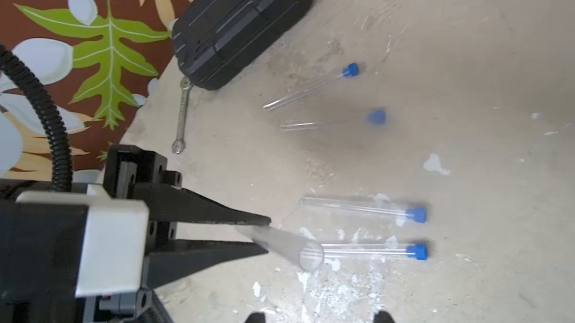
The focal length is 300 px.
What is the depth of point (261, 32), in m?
0.482
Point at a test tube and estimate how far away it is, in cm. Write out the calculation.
Pixel: (322, 83)
Edge pixels: (264, 108), (358, 67)
Size in pixels = √((358 - 264)² + (108 - 67)²) = 103 px
Physical size ≈ 15.9 cm
Distance from the camera = focal length · physical size / size in pixels = 300 · 15.9 / 103 = 46.3 cm
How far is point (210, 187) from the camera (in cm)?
48.9
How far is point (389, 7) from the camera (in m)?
0.435
